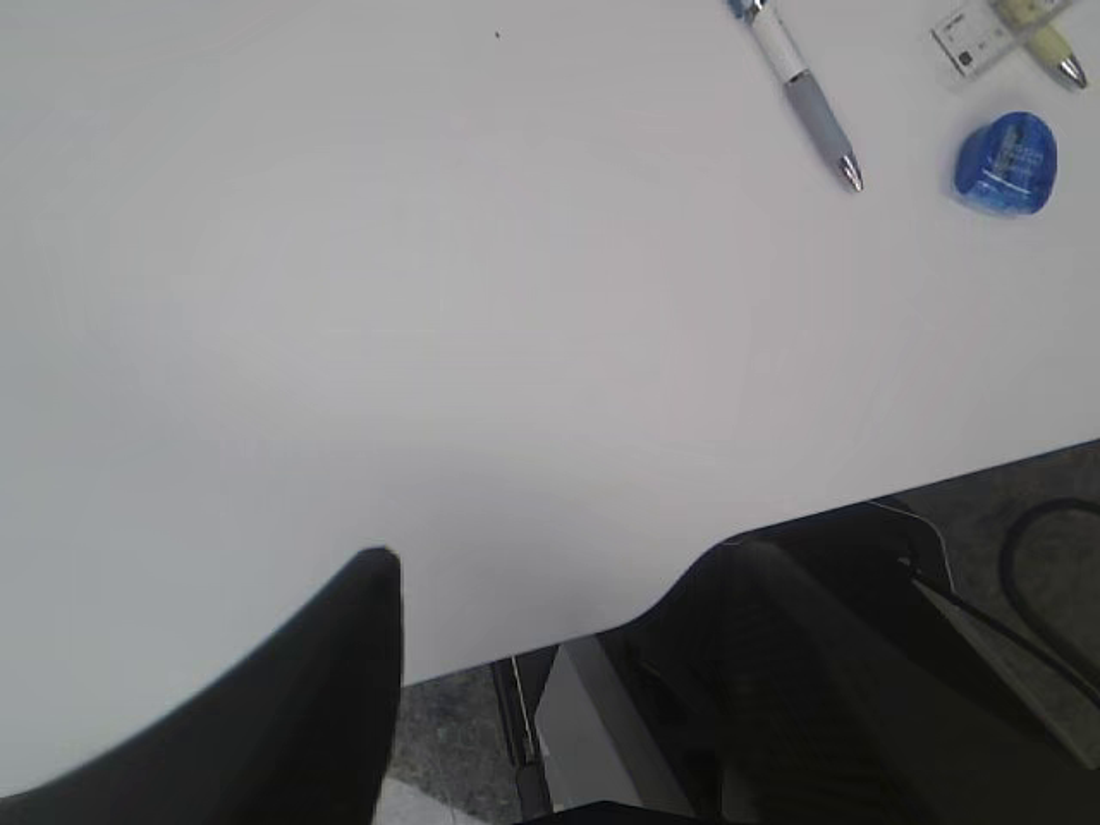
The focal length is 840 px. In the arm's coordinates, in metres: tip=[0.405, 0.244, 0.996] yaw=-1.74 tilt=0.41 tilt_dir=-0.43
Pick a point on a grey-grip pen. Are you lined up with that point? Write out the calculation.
Grey-grip pen: at (803, 93)
Going straight down, the gripper lands at: (498, 475)
Gap right in the image ≈ 0.128 m
Gap up in the image ≈ 0.161 m
Image right, in the arm's axes = (cos(yaw), sin(yaw)) = (cos(-1.74), sin(-1.74)) = (-0.168, -0.986)
Image up, in the arm's axes = (-sin(yaw), cos(yaw)) = (0.986, -0.168)
Move = gap right × image right + gap up × image up = 0.128 × (-0.168, -0.986) + 0.161 × (0.986, -0.168) = (0.137, -0.153) m
Goal = tip + move = (0.405, 0.244) + (0.137, -0.153) = (0.542, 0.091) m
Length of the move = √(0.137² + (-0.153)²) = 0.205 m
Lined up (within 0.02 m)? 0.205 ≥ 0.02, so no
